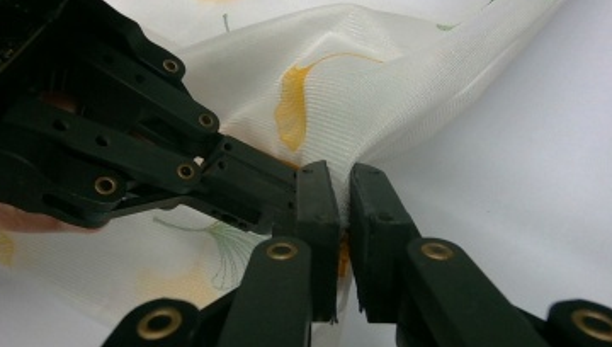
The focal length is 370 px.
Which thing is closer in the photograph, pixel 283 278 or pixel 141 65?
pixel 283 278

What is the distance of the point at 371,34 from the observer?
6.58 inches

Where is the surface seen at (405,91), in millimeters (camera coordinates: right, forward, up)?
(32, 118, 26)

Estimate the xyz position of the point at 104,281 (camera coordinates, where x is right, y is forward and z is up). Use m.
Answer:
(-0.095, 0.174, -0.051)

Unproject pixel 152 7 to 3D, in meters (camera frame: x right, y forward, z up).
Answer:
(-0.102, 0.243, 0.110)

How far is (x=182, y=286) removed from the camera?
6.64 inches

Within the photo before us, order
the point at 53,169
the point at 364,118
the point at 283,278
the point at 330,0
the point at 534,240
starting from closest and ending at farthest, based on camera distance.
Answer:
1. the point at 283,278
2. the point at 53,169
3. the point at 364,118
4. the point at 534,240
5. the point at 330,0

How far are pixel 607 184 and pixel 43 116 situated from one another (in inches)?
8.47

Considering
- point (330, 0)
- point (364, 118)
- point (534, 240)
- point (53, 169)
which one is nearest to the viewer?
point (53, 169)

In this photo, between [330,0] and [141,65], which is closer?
[141,65]

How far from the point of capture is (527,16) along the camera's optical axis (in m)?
0.18

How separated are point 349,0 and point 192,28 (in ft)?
0.32

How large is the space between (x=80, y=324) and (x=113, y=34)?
0.431 ft

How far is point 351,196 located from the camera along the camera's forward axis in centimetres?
9.4

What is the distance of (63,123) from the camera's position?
0.310 feet

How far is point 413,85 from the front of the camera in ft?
0.39

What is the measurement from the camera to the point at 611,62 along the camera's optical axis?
0.617 feet

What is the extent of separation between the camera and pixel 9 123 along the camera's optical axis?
0.09 metres

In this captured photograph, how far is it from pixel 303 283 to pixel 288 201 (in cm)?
4.4

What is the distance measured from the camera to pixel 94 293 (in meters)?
0.17

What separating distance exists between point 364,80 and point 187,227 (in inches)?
4.38

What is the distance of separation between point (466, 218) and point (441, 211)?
0.01 metres

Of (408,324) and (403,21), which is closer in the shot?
(408,324)
